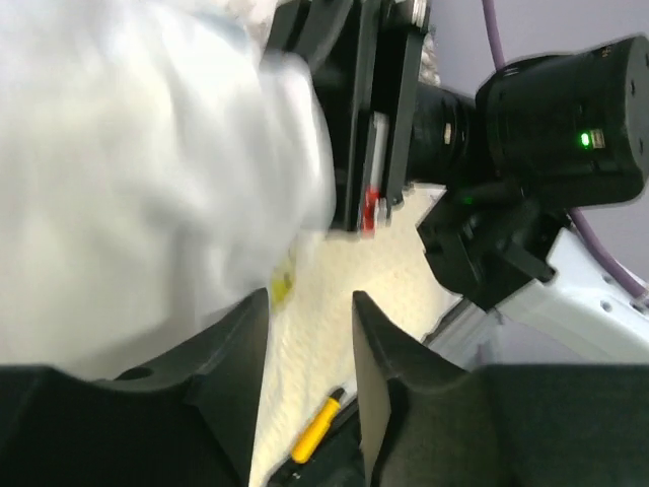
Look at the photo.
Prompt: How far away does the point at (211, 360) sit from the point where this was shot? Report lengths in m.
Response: Roughly 0.082 m from the viewpoint.

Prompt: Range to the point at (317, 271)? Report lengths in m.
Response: 0.492 m or so.

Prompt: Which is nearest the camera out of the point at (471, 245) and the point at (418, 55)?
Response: Going with the point at (418, 55).

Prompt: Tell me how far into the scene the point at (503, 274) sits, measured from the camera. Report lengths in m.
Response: About 0.237 m.

